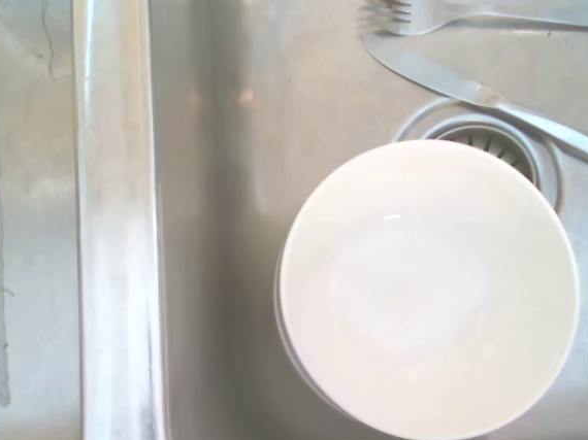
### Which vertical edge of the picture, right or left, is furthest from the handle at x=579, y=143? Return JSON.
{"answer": "left"}

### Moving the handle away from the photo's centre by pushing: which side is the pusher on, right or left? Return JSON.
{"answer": "left"}

